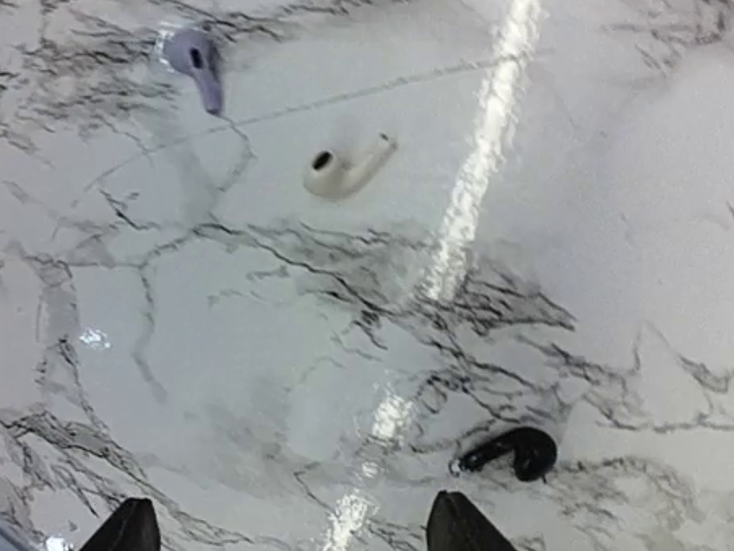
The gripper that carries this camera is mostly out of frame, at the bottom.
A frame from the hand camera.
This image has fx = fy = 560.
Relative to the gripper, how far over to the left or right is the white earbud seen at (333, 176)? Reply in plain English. My estimate is 13 millimetres to the right.
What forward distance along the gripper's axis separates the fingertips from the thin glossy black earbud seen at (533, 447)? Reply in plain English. Roughly 53 millimetres ahead of the tips.
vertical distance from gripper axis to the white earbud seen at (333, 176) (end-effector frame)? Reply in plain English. The white earbud seen at (333, 176) is 30 millimetres up.
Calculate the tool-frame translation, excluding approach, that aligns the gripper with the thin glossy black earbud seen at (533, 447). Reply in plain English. In the gripper frame, pointing the fingers straight at the thin glossy black earbud seen at (533, 447) calls for a shift of 77 millimetres to the right and 41 millimetres down.
